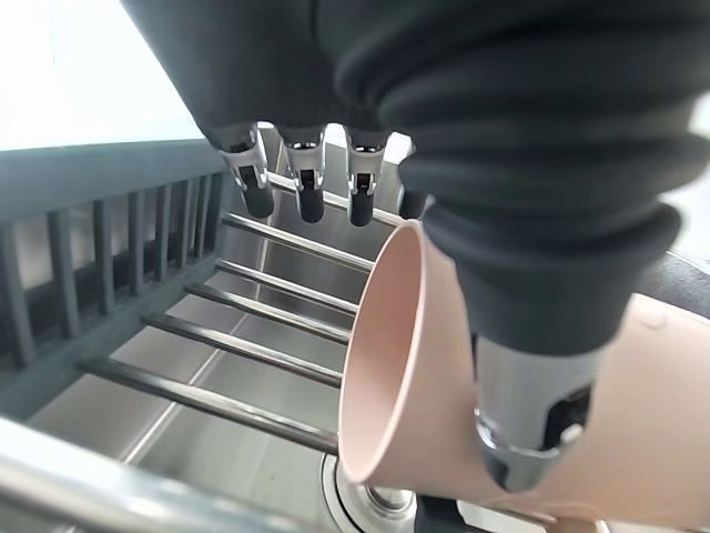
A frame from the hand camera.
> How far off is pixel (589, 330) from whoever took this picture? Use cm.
6.1 cm
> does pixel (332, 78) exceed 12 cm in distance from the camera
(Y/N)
N
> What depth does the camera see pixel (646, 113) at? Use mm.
45 mm
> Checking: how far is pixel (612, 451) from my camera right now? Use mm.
96 mm
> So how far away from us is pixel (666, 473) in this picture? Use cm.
9.7 cm
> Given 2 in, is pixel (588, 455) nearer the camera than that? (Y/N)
N
